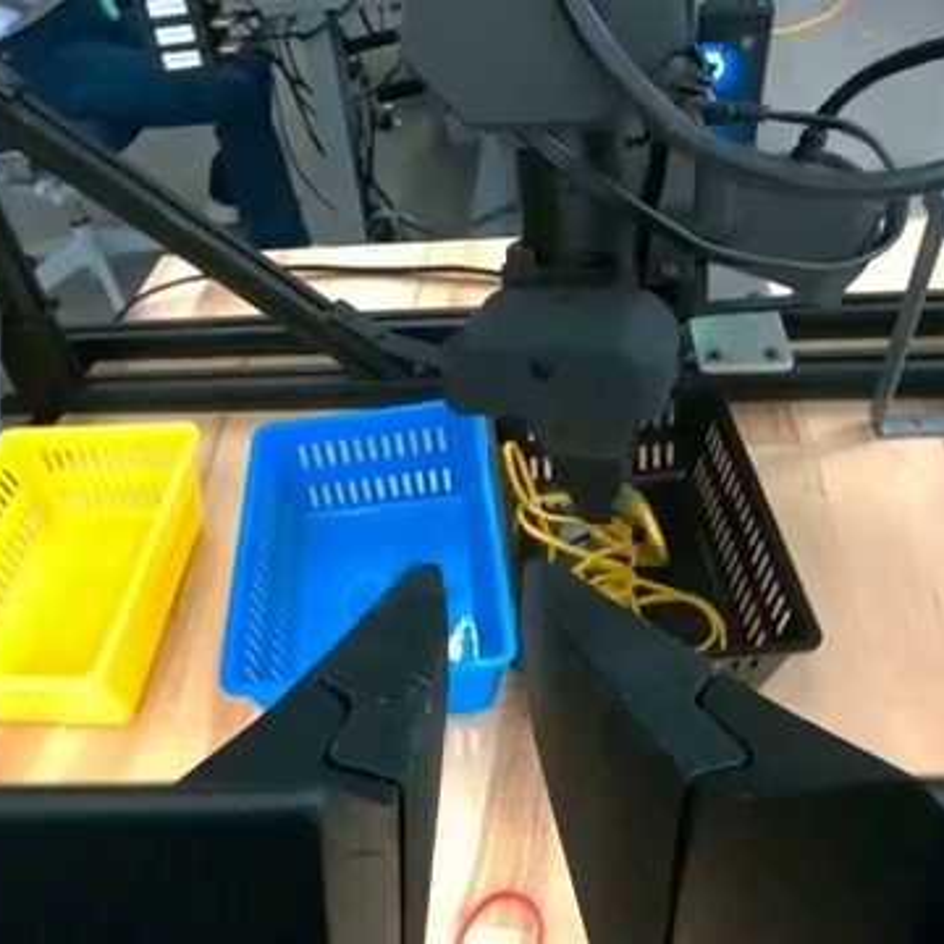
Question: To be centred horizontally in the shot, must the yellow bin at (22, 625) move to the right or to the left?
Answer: right

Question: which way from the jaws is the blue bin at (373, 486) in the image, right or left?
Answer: left

